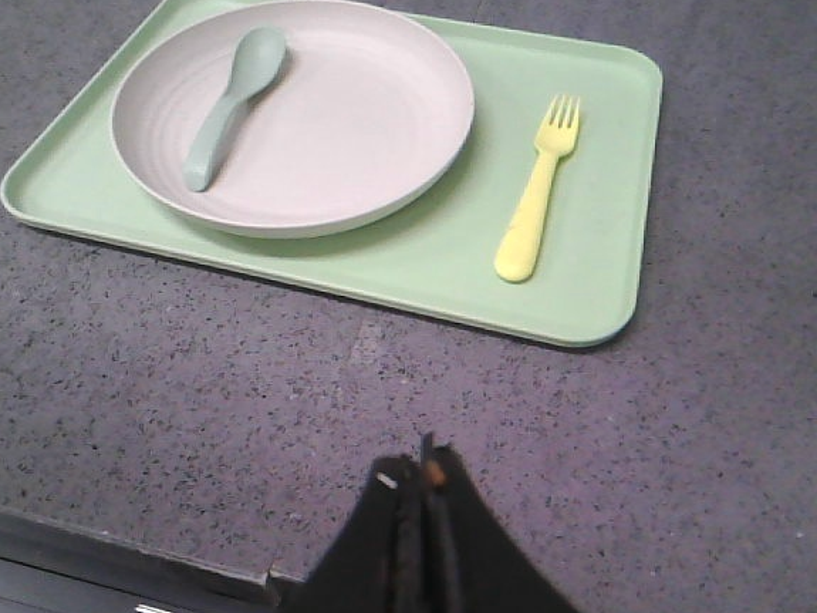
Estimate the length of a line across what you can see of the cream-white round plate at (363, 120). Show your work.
Actual size ≈ 21.8 cm
Edge pixels: (111, 118), (471, 118)
Apparent size = 471 - 111 = 360 px
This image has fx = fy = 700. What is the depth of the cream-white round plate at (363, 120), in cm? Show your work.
Distance = focal length × actual size / apparent size = 700 × 21.8 / 360 = 42.4 cm
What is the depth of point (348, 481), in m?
0.319
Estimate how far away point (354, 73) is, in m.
0.496
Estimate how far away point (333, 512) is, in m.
0.311
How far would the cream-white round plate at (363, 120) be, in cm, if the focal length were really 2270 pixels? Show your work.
Distance = focal length × actual size / apparent size = 2270 × 21.8 / 360 = 137.5 cm
